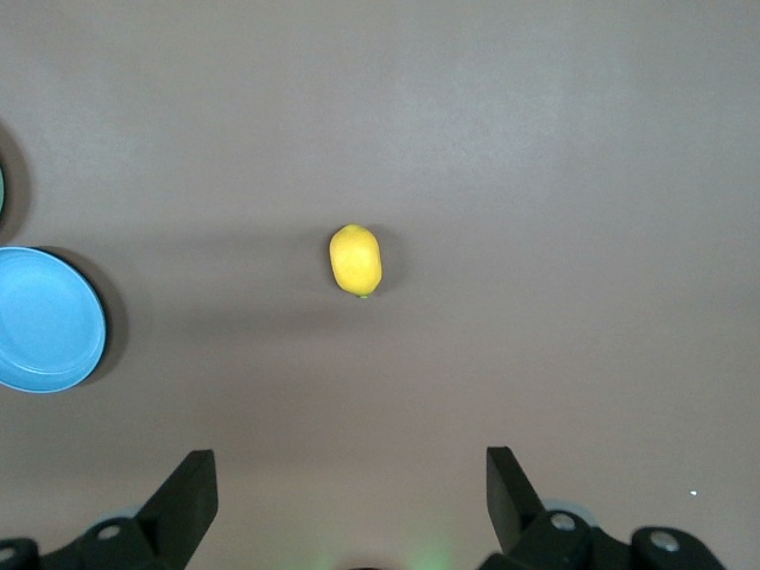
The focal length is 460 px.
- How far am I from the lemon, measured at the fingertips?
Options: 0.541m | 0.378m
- 0.378m
